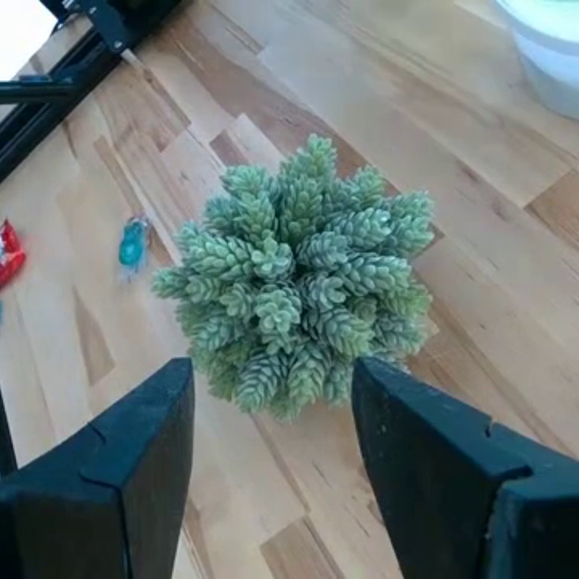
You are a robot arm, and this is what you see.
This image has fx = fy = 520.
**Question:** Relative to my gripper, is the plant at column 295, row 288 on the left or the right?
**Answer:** right

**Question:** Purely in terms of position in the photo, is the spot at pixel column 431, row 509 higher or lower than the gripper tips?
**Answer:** lower

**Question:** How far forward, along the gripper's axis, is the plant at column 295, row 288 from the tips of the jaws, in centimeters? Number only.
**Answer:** 14.0

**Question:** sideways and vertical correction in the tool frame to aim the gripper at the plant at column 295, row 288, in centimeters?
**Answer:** right: 2.0, down: 3.2

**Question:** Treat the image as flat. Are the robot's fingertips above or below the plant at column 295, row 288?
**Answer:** below

